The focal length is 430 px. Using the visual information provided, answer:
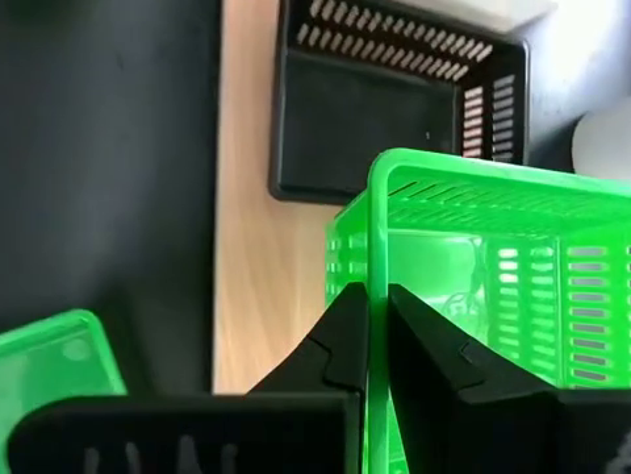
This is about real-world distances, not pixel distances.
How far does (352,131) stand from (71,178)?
6.94 inches

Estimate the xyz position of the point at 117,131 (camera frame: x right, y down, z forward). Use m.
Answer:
(-0.122, -0.066, 0.275)

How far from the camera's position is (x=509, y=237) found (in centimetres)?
18.8

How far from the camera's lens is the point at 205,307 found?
286mm

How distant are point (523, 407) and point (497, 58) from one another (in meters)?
0.280

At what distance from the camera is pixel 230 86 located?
0.835 feet

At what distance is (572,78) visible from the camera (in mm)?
400

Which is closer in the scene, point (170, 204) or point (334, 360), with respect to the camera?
point (334, 360)

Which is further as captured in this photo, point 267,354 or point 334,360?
point 267,354

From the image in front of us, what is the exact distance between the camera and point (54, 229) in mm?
262

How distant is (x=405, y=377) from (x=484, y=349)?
0.018 meters

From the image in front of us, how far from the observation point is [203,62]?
29.3cm

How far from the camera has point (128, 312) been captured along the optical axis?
10.70 inches

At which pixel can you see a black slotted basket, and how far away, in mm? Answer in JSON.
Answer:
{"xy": [392, 107], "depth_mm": 297}

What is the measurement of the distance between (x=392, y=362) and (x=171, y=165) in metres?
0.233

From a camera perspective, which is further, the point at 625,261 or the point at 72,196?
the point at 72,196

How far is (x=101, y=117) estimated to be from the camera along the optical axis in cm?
27.3

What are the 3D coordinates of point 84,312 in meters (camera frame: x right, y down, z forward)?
(-0.110, 0.036, 0.212)
